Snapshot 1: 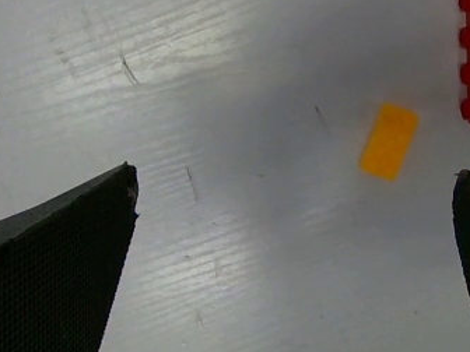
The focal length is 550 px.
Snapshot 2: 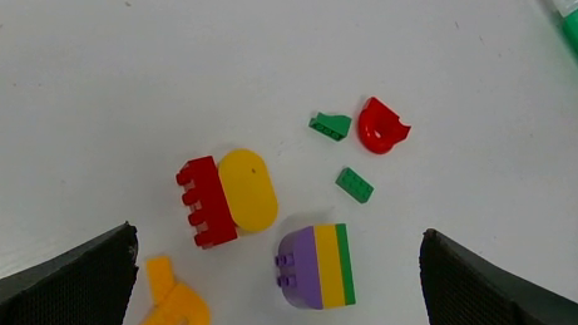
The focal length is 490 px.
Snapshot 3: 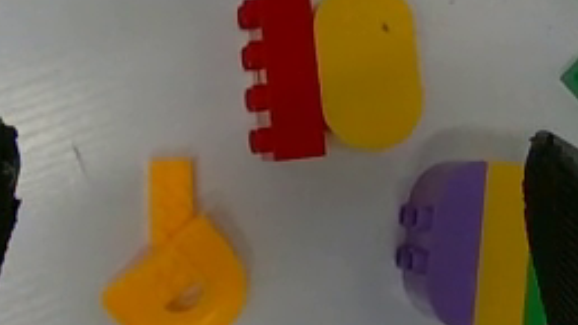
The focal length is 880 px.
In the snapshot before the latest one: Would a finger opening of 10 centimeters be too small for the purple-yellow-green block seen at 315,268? No
